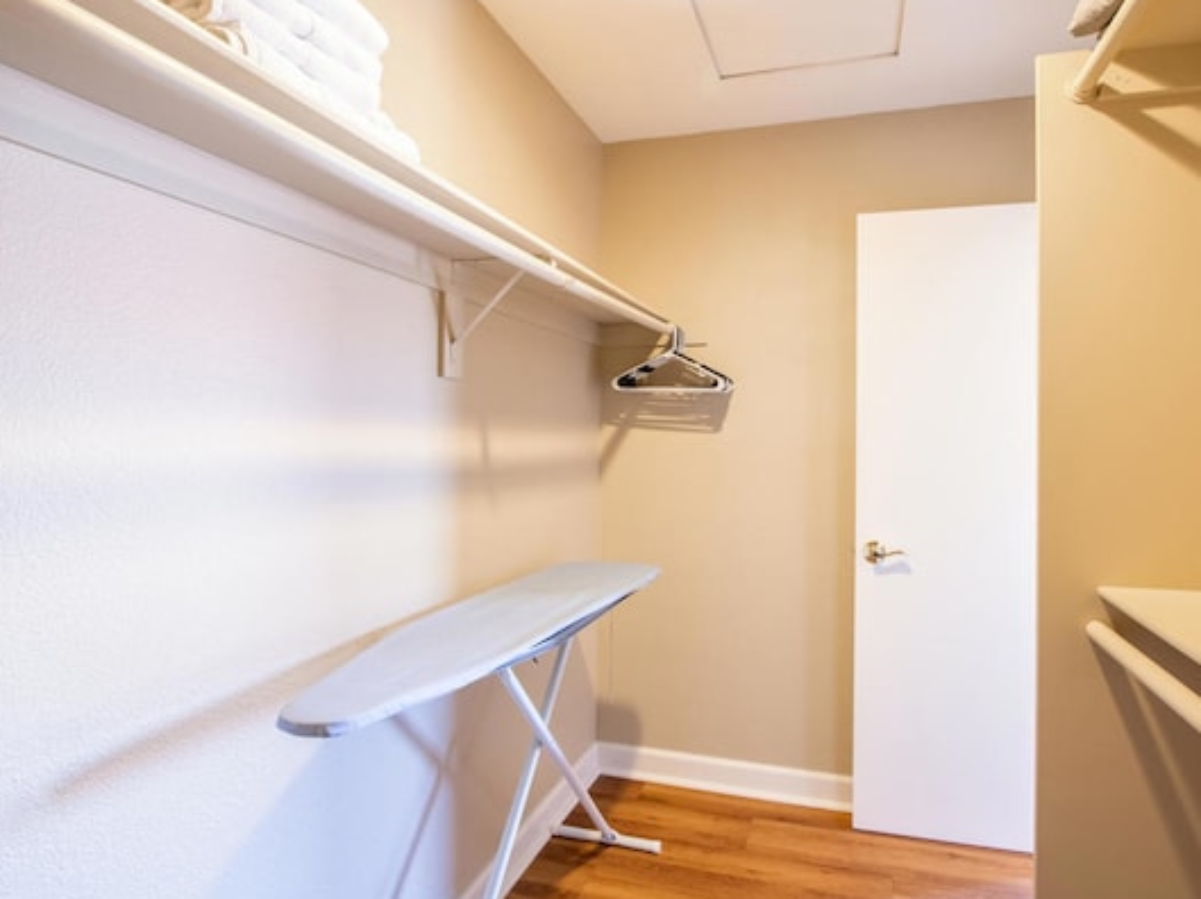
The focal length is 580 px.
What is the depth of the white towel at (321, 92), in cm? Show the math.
Endpoints: (212, 22), (420, 160)
Real size ~ 36.5 cm
Size in the image = sqrt((420 - 212)**2 + (160 - 22)**2) = 250 px
Depth = focal length * real size / size in the image = 580 * 36.5 / 250 = 84.7 cm
